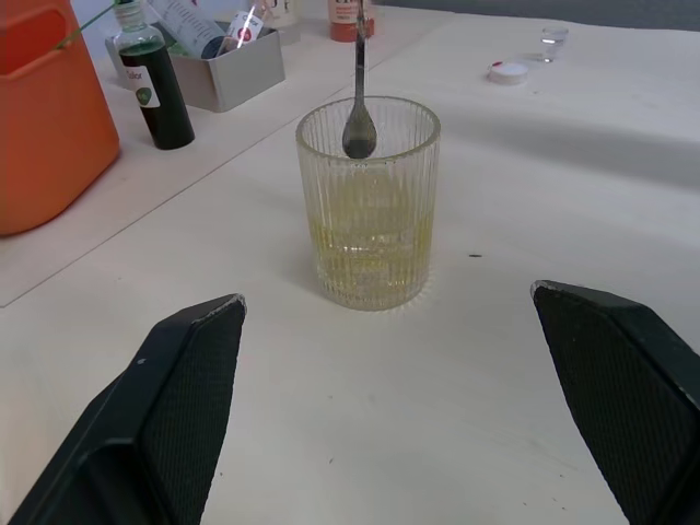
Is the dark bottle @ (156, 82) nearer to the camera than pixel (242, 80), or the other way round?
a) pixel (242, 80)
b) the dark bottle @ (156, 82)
b)
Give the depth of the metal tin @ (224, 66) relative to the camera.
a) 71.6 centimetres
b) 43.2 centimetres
b)
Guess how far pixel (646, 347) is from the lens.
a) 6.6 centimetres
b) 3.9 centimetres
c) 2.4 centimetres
a)
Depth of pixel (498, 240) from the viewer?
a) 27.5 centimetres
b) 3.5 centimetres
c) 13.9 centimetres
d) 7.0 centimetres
a)
